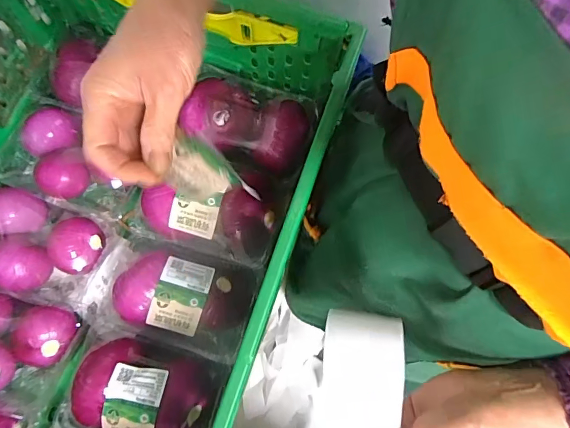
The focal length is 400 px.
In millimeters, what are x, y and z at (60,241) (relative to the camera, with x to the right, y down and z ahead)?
(-257, 32, 456)

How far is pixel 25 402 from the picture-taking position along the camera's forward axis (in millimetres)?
431

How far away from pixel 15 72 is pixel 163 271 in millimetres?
318

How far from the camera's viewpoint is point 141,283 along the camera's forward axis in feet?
1.42

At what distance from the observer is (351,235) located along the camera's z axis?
34.5cm

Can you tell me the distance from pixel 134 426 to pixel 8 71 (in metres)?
0.44

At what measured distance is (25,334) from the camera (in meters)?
0.43

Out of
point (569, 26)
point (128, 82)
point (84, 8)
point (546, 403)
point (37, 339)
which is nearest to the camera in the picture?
point (569, 26)

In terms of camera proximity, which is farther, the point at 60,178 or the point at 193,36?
the point at 60,178

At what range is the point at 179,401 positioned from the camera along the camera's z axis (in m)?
0.42

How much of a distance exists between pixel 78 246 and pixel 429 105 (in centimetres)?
42.0

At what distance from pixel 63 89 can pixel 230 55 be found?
21.3cm

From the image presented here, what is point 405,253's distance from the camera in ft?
1.02

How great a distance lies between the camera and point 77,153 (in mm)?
492

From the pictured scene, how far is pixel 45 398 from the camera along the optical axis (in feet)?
1.46

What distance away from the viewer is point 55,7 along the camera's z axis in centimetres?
50.7

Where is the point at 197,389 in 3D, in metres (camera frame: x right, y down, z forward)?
(-0.097, 0.194, 0.438)

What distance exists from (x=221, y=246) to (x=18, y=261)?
22.3 centimetres

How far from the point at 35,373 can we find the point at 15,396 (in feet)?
0.10

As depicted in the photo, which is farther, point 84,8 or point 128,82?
point 84,8

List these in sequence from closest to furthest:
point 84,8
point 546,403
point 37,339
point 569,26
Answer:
1. point 569,26
2. point 546,403
3. point 37,339
4. point 84,8

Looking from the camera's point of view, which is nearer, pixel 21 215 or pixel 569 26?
pixel 569 26

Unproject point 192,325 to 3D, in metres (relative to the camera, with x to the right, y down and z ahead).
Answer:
(-0.103, 0.125, 0.442)
